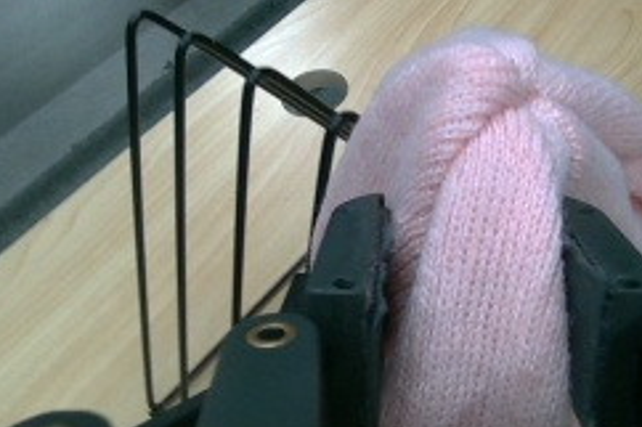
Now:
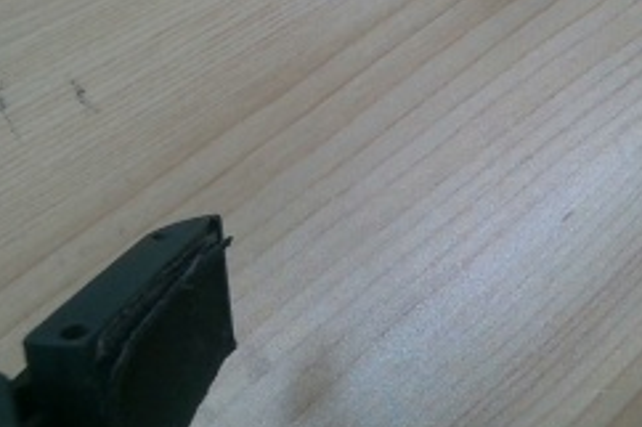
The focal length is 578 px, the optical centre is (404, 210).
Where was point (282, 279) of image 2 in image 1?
out of view
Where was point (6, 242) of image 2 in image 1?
out of view
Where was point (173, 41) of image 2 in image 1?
out of view
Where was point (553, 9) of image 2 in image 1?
out of view
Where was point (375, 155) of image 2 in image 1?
out of view
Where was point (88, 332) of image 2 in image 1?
on the gripper
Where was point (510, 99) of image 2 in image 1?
out of view
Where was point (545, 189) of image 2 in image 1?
out of view
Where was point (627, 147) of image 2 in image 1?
out of view
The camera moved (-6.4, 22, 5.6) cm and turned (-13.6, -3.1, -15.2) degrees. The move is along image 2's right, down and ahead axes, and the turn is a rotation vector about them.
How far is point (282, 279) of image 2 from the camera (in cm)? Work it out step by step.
Same point in image 1: out of view, so can't triangulate
Depth: about 14.8 cm
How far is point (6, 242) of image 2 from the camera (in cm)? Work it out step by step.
Same point in image 1: out of view, so can't triangulate
Depth: about 15.5 cm
